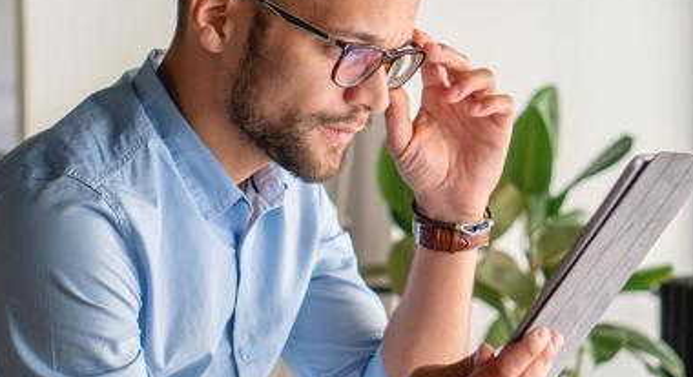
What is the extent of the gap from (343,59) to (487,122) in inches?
10.5

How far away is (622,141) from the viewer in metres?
3.27

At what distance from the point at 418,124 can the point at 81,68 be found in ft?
6.17

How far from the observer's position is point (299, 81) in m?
1.58

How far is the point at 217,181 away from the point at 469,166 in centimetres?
31

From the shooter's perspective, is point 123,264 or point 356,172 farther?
point 356,172

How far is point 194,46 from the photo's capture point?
1.63 metres

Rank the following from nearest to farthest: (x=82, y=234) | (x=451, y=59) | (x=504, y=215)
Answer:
(x=82, y=234)
(x=451, y=59)
(x=504, y=215)

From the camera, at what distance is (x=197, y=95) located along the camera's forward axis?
163cm

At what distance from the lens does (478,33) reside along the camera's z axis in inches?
146

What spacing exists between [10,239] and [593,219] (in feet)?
1.72

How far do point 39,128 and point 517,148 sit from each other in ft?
3.51

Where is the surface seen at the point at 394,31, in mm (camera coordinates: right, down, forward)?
(48, -155, 1561)

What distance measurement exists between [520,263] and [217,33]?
224cm

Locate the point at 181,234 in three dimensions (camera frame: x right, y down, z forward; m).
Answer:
(-0.17, 0.05, 1.60)

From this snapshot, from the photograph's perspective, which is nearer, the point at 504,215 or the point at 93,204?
the point at 93,204

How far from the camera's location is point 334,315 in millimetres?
1854

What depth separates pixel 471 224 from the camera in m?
1.77

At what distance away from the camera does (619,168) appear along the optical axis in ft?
12.5

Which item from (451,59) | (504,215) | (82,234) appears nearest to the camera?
(82,234)

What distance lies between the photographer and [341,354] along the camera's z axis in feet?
6.10

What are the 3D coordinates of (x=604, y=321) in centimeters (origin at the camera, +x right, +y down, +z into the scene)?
(61, 31, 368)

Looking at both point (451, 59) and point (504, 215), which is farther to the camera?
point (504, 215)
